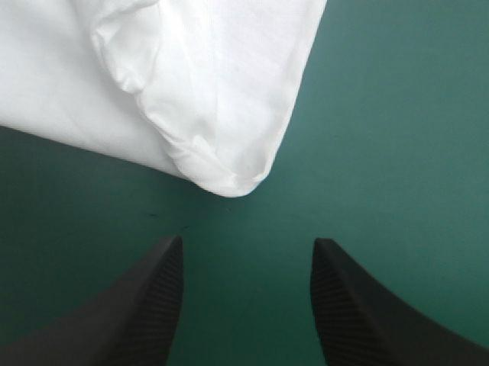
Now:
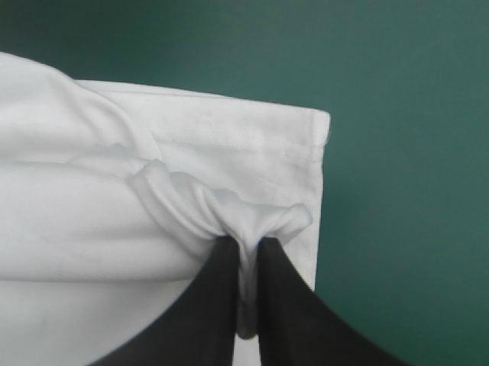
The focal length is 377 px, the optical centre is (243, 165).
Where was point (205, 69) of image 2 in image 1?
out of view
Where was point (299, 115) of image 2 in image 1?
out of view
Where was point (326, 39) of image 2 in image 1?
out of view
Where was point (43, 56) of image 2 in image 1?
out of view
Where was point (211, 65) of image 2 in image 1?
out of view
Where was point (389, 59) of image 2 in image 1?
out of view
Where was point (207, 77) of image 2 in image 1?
out of view
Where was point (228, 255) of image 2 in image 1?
on the gripper
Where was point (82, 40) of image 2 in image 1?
out of view
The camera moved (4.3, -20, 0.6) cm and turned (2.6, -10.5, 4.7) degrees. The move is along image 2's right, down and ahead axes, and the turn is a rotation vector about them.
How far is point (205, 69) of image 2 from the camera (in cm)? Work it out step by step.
In image 1: out of view, so can't triangulate
Estimated depth ≈ 18.6 cm
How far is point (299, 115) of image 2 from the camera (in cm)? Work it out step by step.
In image 1: out of view, so can't triangulate
Estimated depth ≈ 17.4 cm
